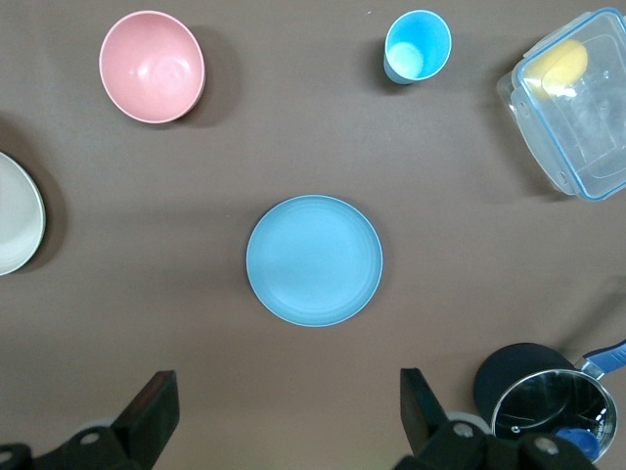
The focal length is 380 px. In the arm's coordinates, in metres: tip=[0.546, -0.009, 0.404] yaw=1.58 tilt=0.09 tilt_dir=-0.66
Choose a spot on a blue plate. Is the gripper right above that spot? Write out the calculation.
Blue plate: pixel (314, 259)
Spot straight below the gripper: (321, 225)
Offset right in the image ≈ -0.010 m
Offset up in the image ≈ -0.052 m
Image right, in the arm's axes = (cos(yaw), sin(yaw)) = (cos(1.58), sin(1.58)) = (-0.009, 1.000)
Image up, in the arm's axes = (-sin(yaw), cos(yaw)) = (-1.000, -0.009)
Move = offset right × image right + offset up × image up = -0.010 × (-0.009, 1.000) + (-0.052) × (-1.000, -0.009) = (0.052, -0.010) m
Goal = tip + move = (0.546, -0.009) + (0.052, -0.010) = (0.598, -0.019) m
Distance to move = √(0.052² + (-0.010)²) = 0.053 m
Lined up (within 0.02 m)? 0.053 ≥ 0.02, so no
